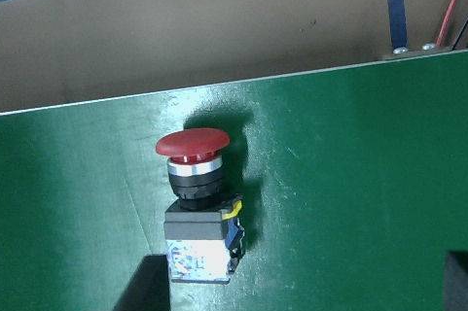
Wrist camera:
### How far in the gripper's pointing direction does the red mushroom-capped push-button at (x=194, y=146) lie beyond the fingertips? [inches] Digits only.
3.4

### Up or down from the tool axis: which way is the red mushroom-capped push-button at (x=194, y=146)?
up

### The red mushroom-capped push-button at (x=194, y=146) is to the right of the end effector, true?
No.

